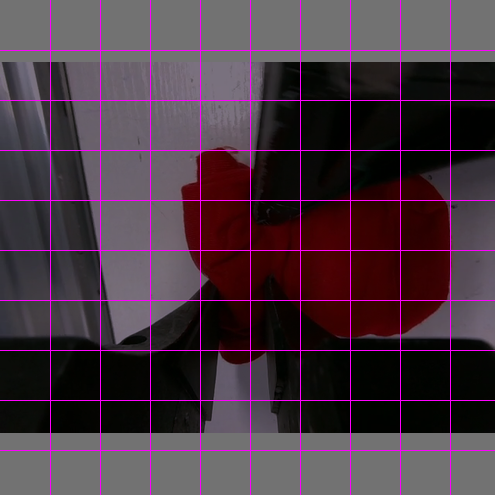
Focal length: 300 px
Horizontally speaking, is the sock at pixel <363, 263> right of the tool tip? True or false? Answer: True
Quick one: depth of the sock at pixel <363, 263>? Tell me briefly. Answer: The estimated depth of the sock at pixel <363, 263> from the camera is 14 cm.
